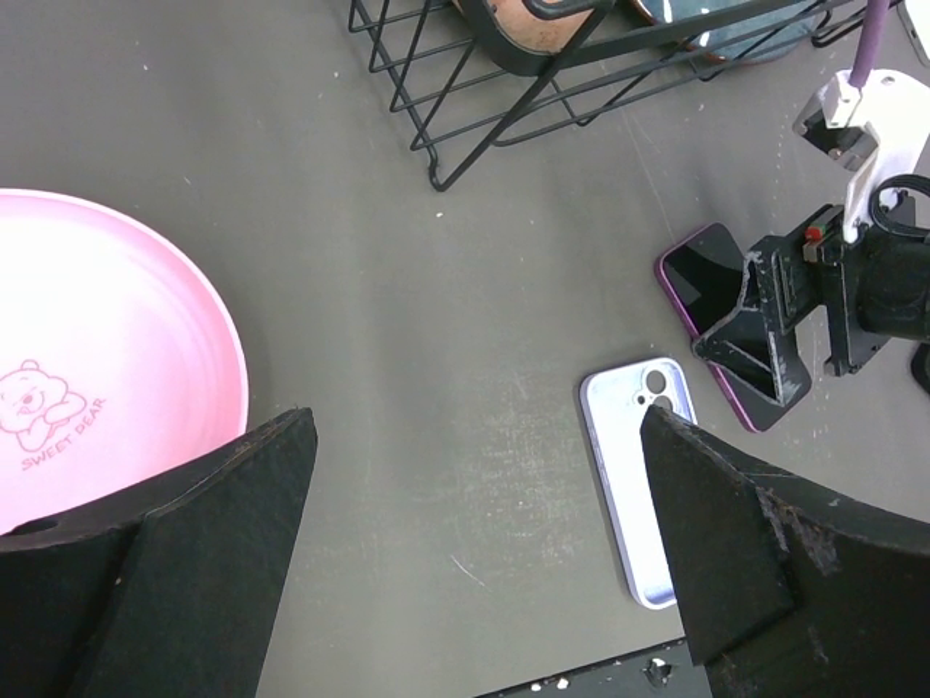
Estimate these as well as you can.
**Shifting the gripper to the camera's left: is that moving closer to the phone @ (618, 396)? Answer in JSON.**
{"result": "no"}

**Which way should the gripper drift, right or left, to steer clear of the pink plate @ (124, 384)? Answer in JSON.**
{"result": "right"}

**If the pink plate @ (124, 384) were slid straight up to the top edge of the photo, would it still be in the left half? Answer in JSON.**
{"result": "yes"}

